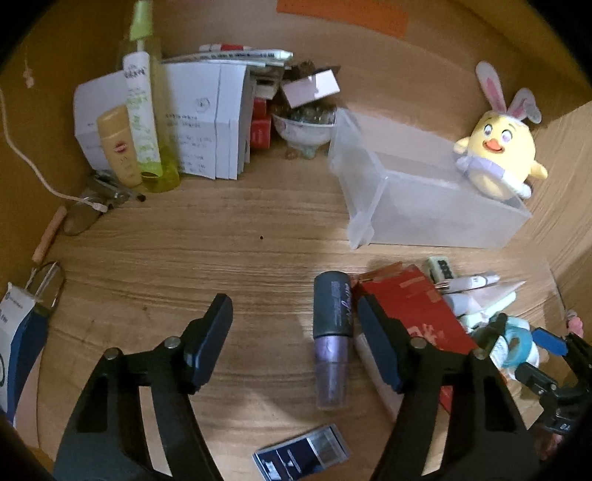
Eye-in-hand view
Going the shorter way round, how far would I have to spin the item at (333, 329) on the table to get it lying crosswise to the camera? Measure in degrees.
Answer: 89
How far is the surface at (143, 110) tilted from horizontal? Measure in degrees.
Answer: 90
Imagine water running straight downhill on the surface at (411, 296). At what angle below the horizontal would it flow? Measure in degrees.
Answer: 4
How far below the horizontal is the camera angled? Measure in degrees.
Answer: 48
